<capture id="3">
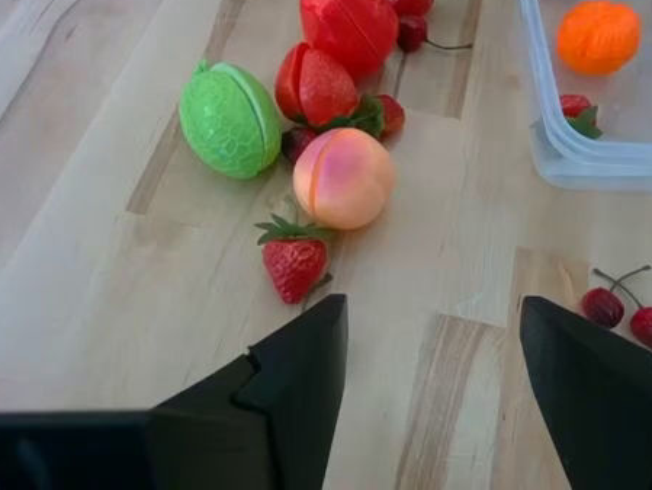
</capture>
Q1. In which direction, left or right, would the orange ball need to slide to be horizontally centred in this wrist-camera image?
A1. left

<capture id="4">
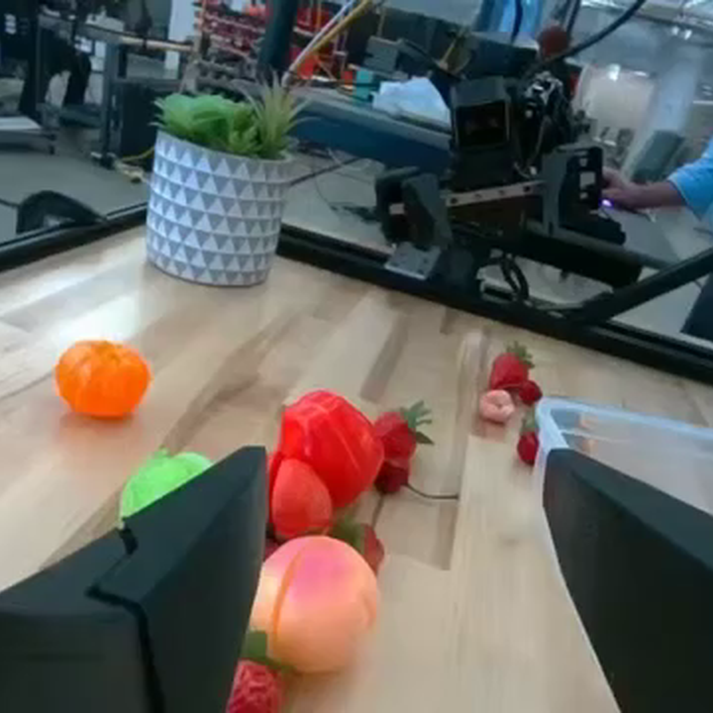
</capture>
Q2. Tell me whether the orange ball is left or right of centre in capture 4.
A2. left

